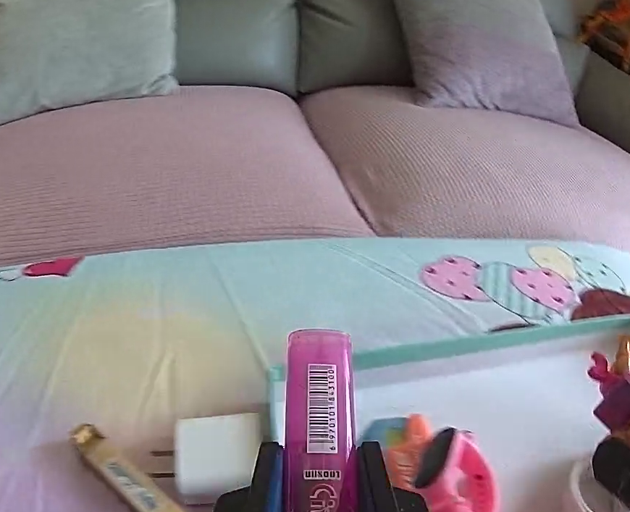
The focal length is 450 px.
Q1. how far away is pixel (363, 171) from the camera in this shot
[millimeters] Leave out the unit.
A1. 559

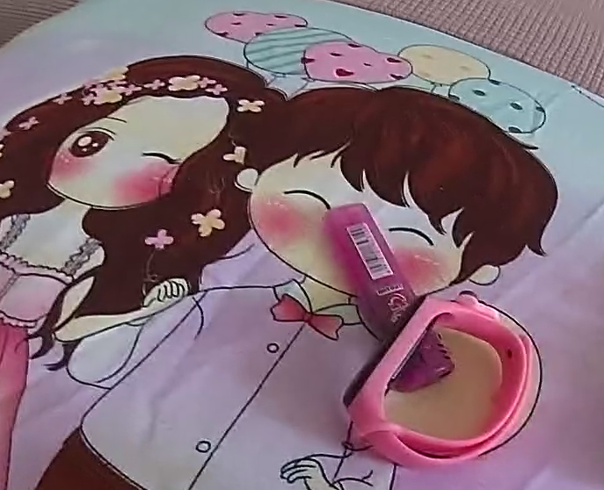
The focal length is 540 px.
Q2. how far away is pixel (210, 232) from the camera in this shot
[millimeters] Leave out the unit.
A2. 217

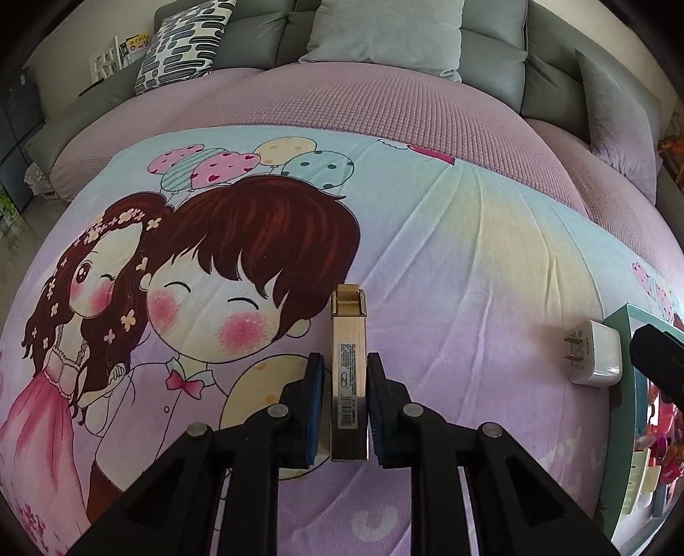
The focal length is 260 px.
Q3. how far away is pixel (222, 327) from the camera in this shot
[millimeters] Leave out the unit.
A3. 130

